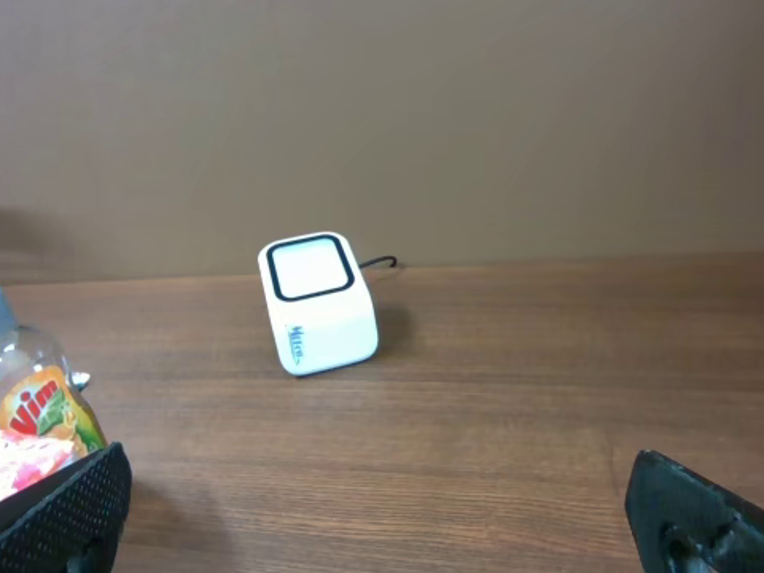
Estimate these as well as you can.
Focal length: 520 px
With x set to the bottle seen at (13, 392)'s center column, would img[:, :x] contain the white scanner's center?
No

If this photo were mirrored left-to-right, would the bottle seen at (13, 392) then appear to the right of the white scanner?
Yes

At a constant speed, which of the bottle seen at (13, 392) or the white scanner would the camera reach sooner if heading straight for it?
The bottle

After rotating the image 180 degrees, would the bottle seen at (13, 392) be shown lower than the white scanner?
No

